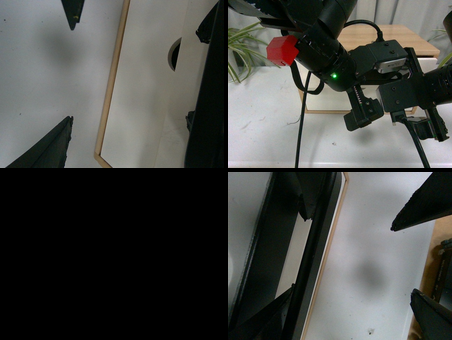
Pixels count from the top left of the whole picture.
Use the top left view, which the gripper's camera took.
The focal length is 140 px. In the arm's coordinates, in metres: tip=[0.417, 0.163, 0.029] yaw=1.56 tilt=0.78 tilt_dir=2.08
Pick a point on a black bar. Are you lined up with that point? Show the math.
Black bar: at (206, 105)
Where the gripper would land, going straight down: (61, 90)
Error right in the image ≈ 0.002 m
Error up in the image ≈ 0.021 m (as if seen from straight overhead; perspective puts the point's pixel below the landing spot)
Image right, in the arm's axes = (cos(yaw), sin(yaw)) = (cos(1.56), sin(1.56)) = (0.011, 1.000)
Image up, in the arm's axes = (-sin(yaw), cos(yaw)) = (-1.000, 0.011)
Move = error right × image right + error up × image up = 0.002 × (0.011, 1.000) + 0.021 × (-1.000, 0.011) = (-0.021, 0.002) m
Target = tip + move = (0.417, 0.163) + (-0.021, 0.002) = (0.396, 0.165) m
Length of the move = √((-0.021)² + 0.002²) = 0.021 m
Lined up (within 0.02 m)? 0.021 ≥ 0.02, so no
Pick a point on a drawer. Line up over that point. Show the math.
Drawer: at (141, 88)
Where the gripper would land, going straight down: (61, 90)
Error right in the image ≈ 0.071 m
Error up in the image ≈ 0.008 m
Image right, in the arm's axes = (cos(yaw), sin(yaw)) = (cos(1.56), sin(1.56)) = (0.011, 1.000)
Image up, in the arm's axes = (-sin(yaw), cos(yaw)) = (-1.000, 0.011)
Move = error right × image right + error up × image up = 0.071 × (0.011, 1.000) + 0.008 × (-1.000, 0.011) = (-0.007, 0.071) m
Target = tip + move = (0.417, 0.163) + (-0.007, 0.071) = (0.410, 0.234) m
Length of the move = √((-0.007)² + 0.071²) = 0.071 m
Already lined up (within 0.02 m)? 0.071 ≥ 0.02, so no
